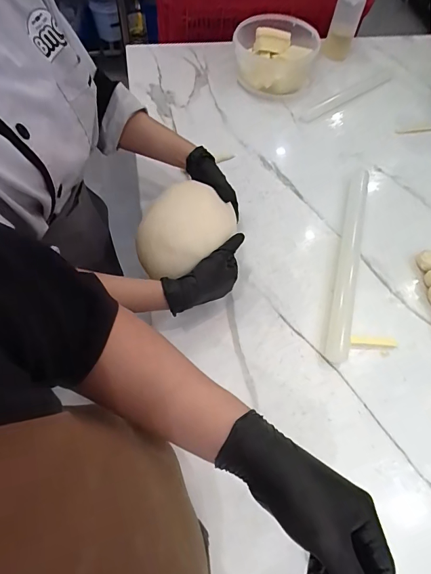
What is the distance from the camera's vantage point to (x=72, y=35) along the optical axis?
0.558 meters

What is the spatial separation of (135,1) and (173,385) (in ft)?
7.612

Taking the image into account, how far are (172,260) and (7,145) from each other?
0.275 meters

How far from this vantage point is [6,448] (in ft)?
0.572

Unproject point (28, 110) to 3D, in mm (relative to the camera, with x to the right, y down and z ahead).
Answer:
(-245, -232, 496)

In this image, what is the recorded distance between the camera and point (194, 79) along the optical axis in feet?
2.983

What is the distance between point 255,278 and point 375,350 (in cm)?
23.2

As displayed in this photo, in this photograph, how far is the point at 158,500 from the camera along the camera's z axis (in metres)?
0.299

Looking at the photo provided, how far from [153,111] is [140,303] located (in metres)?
0.499

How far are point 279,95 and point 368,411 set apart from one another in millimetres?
736

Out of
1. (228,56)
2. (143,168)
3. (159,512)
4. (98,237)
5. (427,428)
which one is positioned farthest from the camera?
(228,56)

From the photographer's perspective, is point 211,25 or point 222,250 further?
point 211,25

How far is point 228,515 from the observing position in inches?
19.51

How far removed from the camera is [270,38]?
2.900ft

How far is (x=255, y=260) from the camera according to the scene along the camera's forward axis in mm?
693

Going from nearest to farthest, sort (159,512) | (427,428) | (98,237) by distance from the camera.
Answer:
(159,512) < (427,428) < (98,237)

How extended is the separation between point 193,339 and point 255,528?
0.271 m

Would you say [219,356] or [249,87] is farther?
[249,87]

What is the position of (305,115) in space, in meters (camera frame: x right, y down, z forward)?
(0.211, -0.401, 0.882)

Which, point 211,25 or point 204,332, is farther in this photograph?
point 211,25

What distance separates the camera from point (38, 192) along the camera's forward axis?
0.497 metres

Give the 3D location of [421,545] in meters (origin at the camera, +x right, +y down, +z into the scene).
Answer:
(0.270, 0.339, 0.494)

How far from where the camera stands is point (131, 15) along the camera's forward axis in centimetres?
211.3
